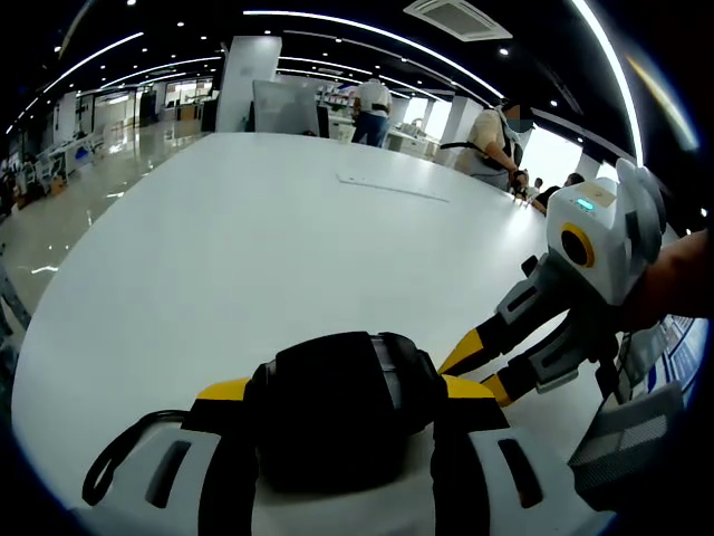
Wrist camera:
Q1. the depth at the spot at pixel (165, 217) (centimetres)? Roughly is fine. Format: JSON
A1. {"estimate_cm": 25}

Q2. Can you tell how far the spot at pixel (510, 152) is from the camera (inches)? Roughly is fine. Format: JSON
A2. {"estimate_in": 44}

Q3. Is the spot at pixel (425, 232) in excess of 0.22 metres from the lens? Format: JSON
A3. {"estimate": true}

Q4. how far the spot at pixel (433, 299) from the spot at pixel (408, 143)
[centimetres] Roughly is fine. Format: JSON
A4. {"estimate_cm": 363}

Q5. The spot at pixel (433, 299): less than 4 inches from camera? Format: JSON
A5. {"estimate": false}

